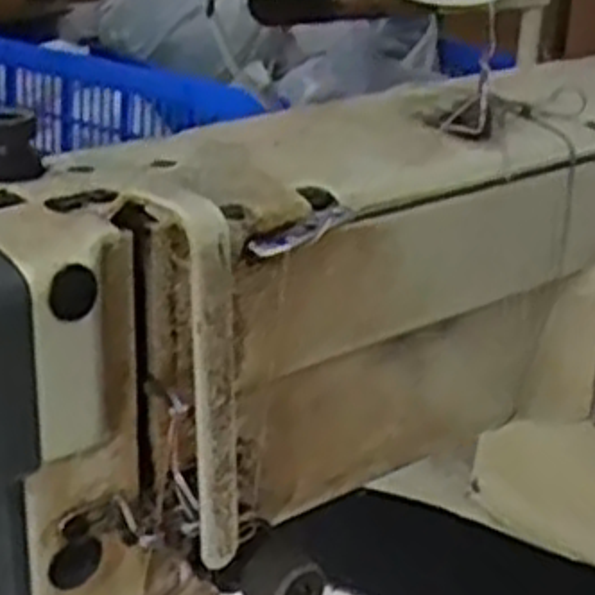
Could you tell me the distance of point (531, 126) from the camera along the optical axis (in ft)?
1.227

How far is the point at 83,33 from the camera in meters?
2.478

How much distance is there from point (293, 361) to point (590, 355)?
14.7 centimetres

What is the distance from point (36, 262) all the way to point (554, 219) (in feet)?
0.629

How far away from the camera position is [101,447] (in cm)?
29.5

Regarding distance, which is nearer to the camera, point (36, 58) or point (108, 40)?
point (36, 58)

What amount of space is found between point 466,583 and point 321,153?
0.253m

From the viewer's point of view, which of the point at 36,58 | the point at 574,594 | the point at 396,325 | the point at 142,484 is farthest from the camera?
the point at 36,58

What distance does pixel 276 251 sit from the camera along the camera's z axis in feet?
0.962

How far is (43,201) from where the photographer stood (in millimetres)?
288

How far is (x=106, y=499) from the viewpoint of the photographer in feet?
0.991

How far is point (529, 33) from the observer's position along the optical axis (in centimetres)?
82.9

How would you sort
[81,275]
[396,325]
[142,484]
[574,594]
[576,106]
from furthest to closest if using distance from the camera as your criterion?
1. [574,594]
2. [576,106]
3. [396,325]
4. [142,484]
5. [81,275]

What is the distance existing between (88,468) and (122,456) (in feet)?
0.035

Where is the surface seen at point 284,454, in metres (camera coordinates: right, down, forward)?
(-0.004, 0.047, 0.340)

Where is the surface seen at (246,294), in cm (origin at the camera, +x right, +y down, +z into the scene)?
(-1.4, -0.1, 29.9)

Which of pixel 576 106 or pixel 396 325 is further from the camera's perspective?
pixel 576 106

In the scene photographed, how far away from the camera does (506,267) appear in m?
0.368

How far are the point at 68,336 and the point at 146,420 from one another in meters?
0.049

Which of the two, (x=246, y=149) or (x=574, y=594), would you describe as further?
(x=574, y=594)

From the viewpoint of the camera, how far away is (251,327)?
0.304m

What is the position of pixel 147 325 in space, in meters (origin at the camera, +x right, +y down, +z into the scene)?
(-0.039, 0.007, 0.296)

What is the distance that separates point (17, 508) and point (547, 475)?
12.21 inches
